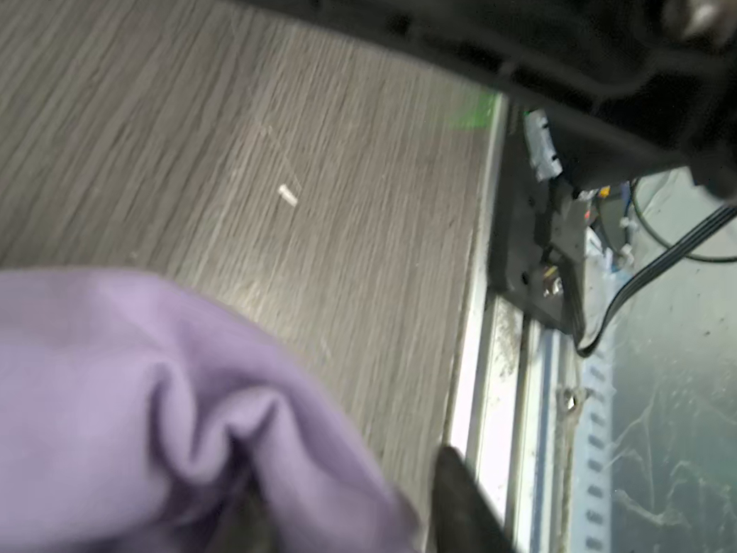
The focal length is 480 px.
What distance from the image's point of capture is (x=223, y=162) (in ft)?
0.484

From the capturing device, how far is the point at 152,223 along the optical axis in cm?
13.2

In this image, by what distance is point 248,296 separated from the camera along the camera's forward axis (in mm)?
149

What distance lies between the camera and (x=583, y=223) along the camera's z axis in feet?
0.914

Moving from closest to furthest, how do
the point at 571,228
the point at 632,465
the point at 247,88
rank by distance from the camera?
the point at 247,88 < the point at 571,228 < the point at 632,465

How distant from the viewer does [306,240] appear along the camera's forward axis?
0.543 feet

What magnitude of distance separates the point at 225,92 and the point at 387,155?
73 mm

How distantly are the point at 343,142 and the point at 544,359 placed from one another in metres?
0.150

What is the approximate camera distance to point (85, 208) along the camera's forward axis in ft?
0.398

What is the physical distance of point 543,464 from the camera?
9.48 inches

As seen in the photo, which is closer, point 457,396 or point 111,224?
point 111,224

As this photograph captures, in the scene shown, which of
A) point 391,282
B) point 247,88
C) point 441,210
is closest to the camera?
point 247,88

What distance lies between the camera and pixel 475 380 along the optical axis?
0.218 metres

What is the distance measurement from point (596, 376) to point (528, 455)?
7.7 centimetres

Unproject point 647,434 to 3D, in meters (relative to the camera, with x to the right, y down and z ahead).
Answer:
(0.170, 0.088, 0.312)

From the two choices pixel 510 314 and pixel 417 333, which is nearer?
pixel 417 333

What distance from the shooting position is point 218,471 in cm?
9.8

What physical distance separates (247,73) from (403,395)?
0.407ft

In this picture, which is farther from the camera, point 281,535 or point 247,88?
point 247,88

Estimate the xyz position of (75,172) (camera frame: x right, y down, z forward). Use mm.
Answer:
(-77, -26, 120)

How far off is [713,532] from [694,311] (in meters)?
0.143

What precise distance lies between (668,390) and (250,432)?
33.5 centimetres

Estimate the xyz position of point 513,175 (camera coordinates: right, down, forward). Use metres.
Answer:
(0.074, -0.049, 0.242)
